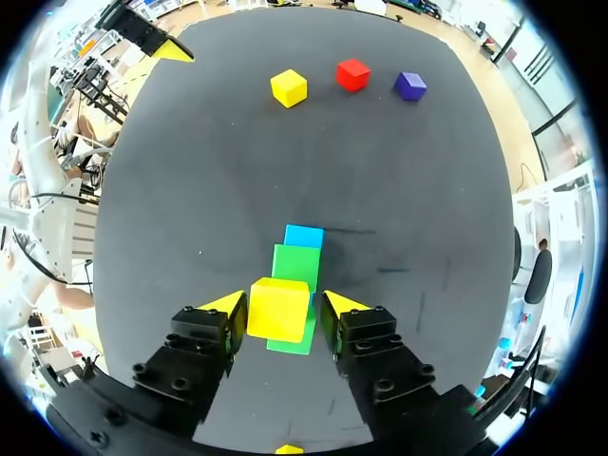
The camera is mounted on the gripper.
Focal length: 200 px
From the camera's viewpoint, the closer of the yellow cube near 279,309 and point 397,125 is the yellow cube near 279,309.
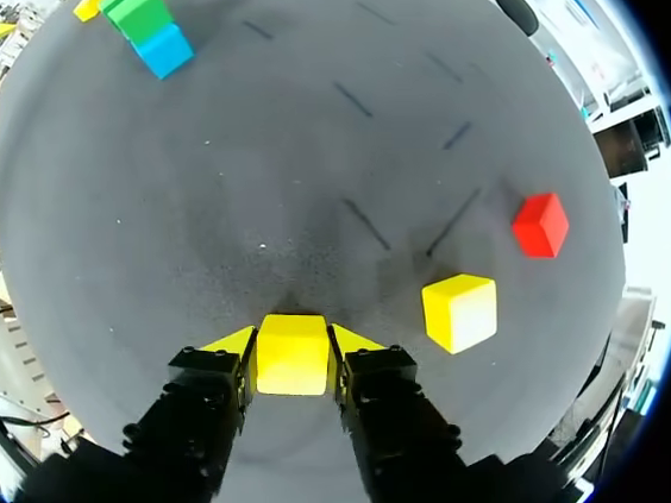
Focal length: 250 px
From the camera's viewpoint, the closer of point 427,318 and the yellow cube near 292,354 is the yellow cube near 292,354.
